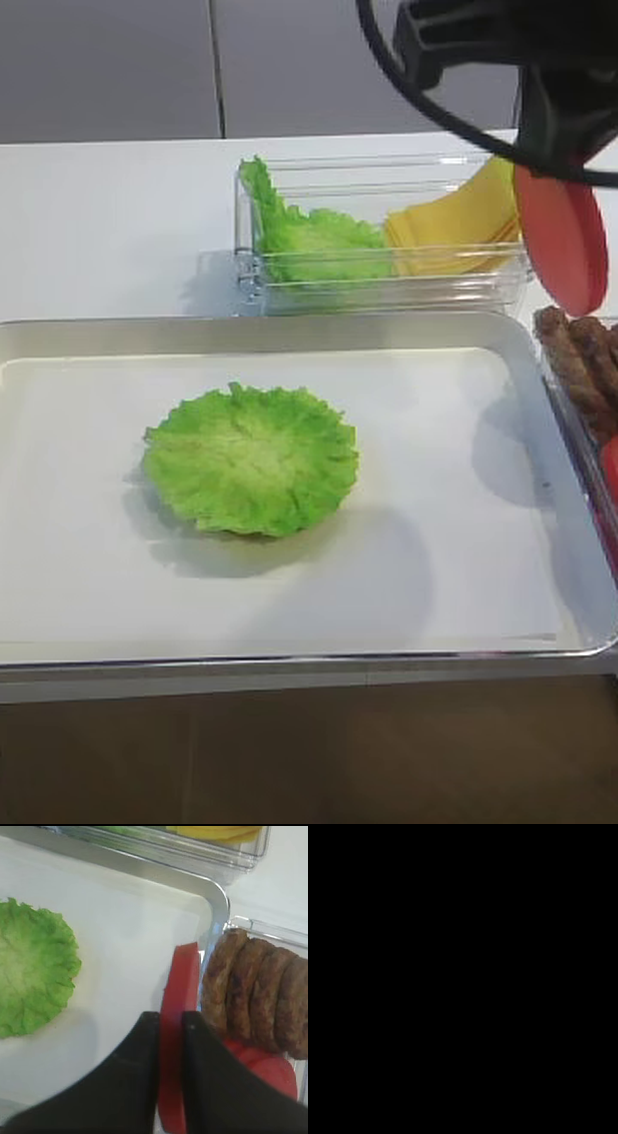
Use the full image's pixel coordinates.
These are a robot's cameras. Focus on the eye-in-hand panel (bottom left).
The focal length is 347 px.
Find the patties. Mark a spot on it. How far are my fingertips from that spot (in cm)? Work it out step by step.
Where the fingertips would meet: at (171, 1037), depth ≈ 12.2 cm
Patties: at (266, 999), depth ≈ 27.8 cm
Forward = object depth - fingertip depth = 27.8 - 12.2 = 15.6 cm
Right of the fingertips ≈ 7.6 cm
Down from the fingertips ≈ 0.1 cm
Straight-line distance = √(forward² + right² + down²) = √(15.6² + 7.6² + 0.1²) = 17.4 cm
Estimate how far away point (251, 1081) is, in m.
0.074
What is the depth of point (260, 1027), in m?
0.278
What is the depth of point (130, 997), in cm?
33.0
